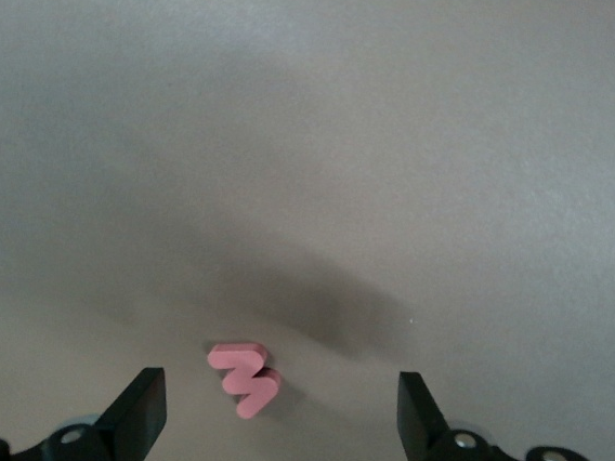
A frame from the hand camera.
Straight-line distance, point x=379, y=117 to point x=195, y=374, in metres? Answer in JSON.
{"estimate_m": 0.143}

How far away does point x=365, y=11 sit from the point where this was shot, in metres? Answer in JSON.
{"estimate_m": 0.157}

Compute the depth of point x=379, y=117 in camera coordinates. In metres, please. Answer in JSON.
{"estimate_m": 0.164}

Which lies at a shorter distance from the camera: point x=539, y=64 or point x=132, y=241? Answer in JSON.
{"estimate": "point x=539, y=64"}

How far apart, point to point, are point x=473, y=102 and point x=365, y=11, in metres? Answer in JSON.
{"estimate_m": 0.053}

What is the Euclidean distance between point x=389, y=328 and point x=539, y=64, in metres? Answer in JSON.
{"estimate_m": 0.118}

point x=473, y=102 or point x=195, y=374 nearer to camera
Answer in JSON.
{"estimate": "point x=473, y=102"}

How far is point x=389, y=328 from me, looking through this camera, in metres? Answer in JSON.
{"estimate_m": 0.180}

